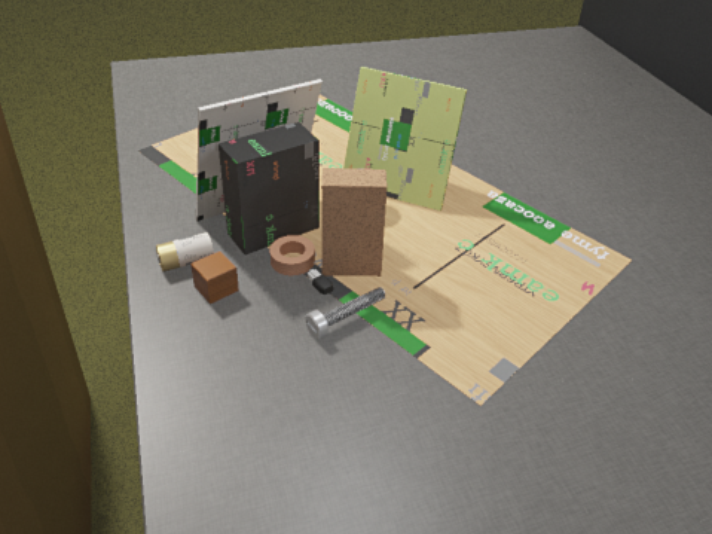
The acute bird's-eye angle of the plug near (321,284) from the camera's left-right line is 54°.
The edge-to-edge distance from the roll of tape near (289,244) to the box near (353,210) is 1 centimeter.
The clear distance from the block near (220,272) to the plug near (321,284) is 8 centimeters.
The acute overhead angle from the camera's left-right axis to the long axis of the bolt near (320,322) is 35°.
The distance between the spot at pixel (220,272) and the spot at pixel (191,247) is 7 centimeters.
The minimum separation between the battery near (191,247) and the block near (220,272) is 2 centimeters.
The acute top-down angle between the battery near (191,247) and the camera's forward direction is 63°.
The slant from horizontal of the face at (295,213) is 90°.
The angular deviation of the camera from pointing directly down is 49°.
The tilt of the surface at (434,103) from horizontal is 68°.
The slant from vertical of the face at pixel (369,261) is 0°.
